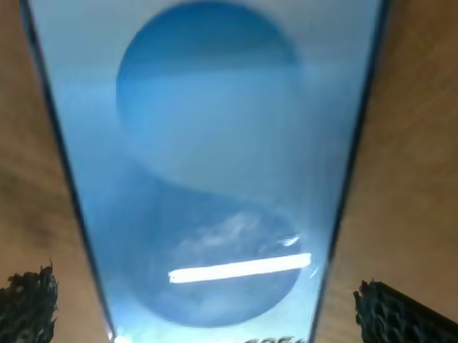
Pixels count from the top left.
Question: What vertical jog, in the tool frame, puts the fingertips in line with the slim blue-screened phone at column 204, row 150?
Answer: 4.2 centimetres up.

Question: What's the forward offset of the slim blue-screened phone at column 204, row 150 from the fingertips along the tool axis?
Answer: Approximately 0.9 centimetres.

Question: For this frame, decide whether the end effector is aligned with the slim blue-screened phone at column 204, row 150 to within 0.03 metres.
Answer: Nope.

